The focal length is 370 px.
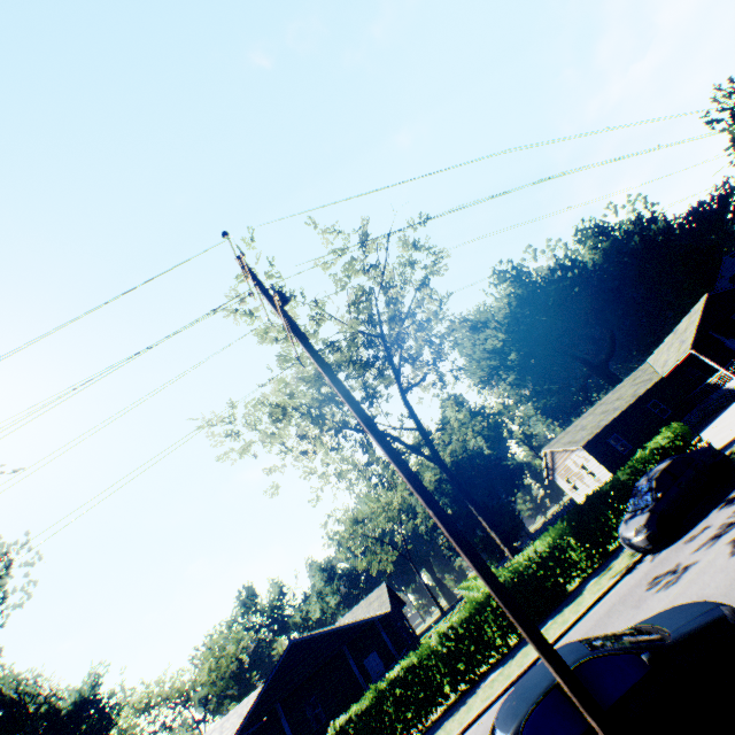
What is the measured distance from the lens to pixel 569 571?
16312 mm

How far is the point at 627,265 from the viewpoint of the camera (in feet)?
194

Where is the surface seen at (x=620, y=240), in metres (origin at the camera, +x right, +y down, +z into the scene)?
(50.26, -25.19, 72.94)

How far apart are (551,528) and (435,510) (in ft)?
48.4

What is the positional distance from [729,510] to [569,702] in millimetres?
9877

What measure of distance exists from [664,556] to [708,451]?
15.4 ft

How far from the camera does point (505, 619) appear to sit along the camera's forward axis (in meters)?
15.7

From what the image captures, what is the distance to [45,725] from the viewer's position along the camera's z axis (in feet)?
186

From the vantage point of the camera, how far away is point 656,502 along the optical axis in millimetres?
12742

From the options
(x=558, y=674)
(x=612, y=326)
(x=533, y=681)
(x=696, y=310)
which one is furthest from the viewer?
(x=612, y=326)

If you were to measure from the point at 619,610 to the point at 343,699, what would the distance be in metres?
24.1

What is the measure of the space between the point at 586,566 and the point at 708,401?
24.0m

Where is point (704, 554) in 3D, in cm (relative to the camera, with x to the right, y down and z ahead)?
(875, 484, 954)

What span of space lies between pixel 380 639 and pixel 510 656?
53.6 feet

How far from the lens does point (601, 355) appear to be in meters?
62.2

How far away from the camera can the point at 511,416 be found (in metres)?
65.4

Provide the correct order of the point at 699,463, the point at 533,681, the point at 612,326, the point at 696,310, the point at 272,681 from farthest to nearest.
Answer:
the point at 612,326
the point at 696,310
the point at 272,681
the point at 699,463
the point at 533,681

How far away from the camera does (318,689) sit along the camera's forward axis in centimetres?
2634

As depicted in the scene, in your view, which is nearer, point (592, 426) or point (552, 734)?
point (552, 734)

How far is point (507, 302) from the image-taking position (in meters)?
64.4

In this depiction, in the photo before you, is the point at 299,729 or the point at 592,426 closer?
the point at 299,729

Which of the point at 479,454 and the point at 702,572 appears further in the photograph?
the point at 479,454

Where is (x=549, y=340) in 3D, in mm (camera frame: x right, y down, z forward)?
(28976, -4296, 58500)
